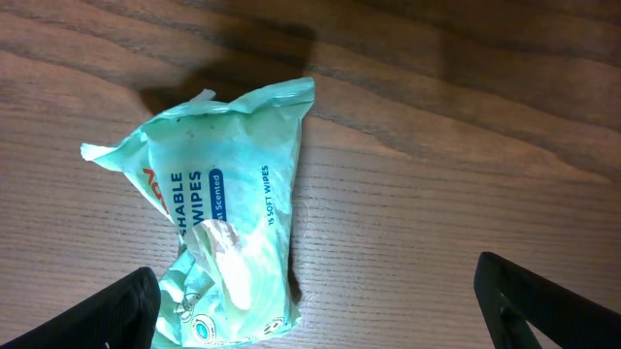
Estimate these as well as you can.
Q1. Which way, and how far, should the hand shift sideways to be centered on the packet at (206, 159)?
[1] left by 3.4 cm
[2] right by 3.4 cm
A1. [1]

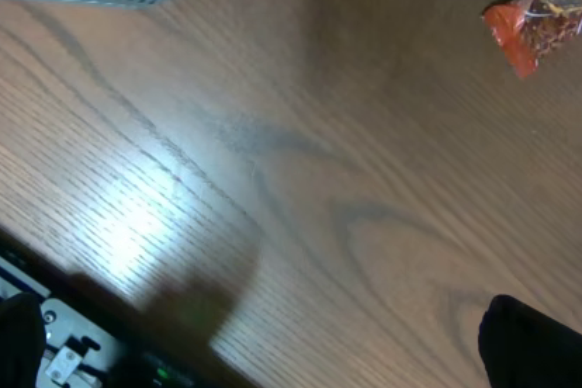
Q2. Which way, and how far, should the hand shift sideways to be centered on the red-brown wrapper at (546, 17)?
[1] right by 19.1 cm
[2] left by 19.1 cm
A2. [1]

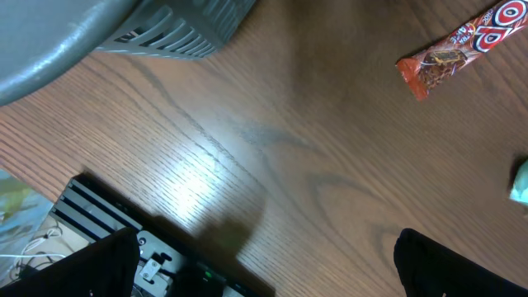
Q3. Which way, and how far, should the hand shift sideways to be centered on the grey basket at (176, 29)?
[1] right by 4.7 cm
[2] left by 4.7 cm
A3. [2]

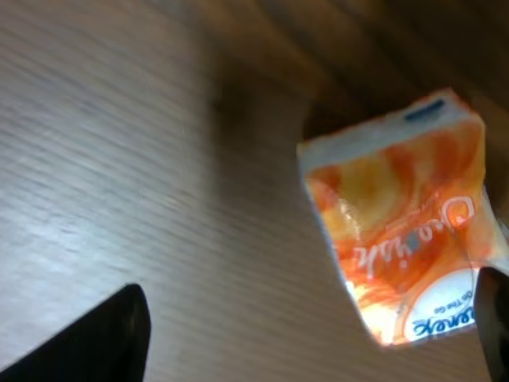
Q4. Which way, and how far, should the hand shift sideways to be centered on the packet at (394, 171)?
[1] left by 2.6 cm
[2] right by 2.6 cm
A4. [2]

